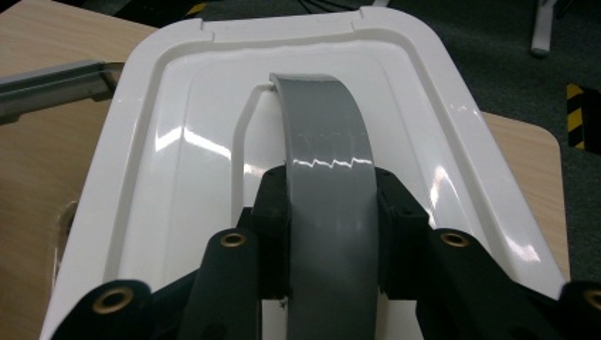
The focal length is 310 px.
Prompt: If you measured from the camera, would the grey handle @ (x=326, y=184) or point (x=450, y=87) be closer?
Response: The grey handle @ (x=326, y=184) is in front.

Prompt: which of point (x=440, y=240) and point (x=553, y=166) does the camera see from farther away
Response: My answer is point (x=553, y=166).

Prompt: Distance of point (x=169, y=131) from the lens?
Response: It's roughly 8.2 inches from the lens.

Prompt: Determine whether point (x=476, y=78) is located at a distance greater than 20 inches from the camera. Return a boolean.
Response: True

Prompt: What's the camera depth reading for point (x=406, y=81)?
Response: Its depth is about 8.8 inches.

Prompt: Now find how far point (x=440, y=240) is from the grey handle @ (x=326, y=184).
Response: Estimated: 1.3 inches.

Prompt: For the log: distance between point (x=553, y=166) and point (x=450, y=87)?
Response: Close to 8.8 inches.

